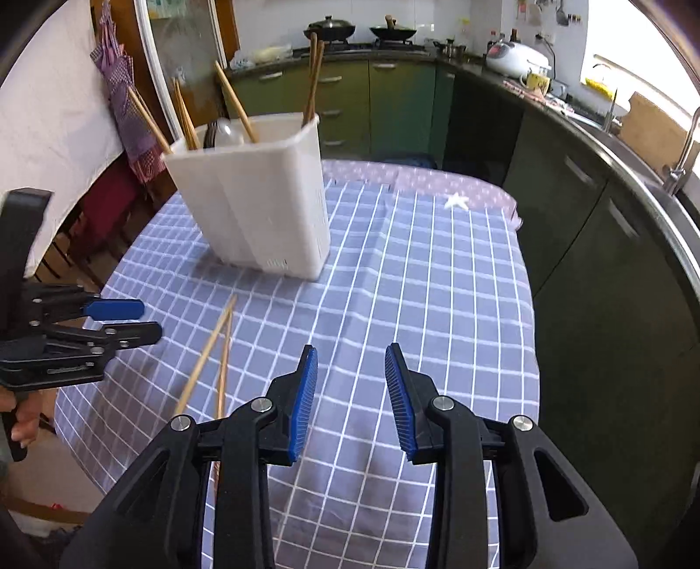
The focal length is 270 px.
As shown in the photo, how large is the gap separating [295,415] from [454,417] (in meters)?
0.048

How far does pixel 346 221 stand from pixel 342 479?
0.282 meters

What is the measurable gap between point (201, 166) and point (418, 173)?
326 millimetres

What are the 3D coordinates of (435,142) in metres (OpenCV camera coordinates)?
(0.554, -0.921, 1.455)

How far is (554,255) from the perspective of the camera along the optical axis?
60.7cm

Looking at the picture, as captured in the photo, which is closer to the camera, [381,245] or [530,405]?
[530,405]

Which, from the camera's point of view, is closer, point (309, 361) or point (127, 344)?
point (309, 361)

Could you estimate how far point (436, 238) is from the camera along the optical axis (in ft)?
1.012

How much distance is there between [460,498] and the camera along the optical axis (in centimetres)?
4.2

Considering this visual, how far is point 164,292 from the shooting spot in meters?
0.288

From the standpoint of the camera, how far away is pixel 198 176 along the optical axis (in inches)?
7.38

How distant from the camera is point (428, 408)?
76 mm

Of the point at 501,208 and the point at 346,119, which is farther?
the point at 346,119

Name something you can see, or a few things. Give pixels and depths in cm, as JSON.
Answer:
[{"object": "blue-and-white checked tablecloth", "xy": [437, 285], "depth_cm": 27.1}]

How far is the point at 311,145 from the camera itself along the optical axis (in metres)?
0.181

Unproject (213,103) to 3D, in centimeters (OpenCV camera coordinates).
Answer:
(-77.0, -105.8, 112.6)

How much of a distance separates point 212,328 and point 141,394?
4.65 inches

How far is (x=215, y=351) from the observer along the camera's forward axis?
24.1 cm
